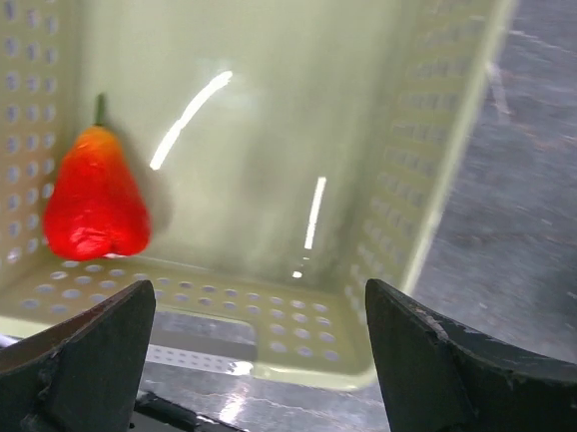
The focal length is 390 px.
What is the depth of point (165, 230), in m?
0.257
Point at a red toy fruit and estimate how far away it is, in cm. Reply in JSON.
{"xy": [96, 195], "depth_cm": 20.0}
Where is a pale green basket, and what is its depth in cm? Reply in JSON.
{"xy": [268, 344], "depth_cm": 20.9}
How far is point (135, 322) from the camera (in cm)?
12.7
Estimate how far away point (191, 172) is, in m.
0.244
